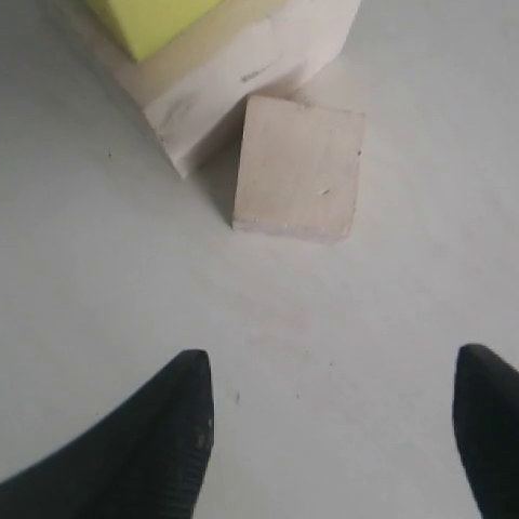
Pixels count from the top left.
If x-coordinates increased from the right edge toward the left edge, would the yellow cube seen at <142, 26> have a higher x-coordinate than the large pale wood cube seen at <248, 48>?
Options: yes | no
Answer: yes
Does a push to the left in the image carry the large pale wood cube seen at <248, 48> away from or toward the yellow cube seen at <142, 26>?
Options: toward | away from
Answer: toward
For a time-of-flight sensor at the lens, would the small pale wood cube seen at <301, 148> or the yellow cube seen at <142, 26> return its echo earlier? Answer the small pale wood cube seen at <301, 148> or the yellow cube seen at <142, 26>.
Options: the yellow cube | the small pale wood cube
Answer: the yellow cube
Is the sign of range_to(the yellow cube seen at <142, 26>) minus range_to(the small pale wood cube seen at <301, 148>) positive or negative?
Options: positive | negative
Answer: negative
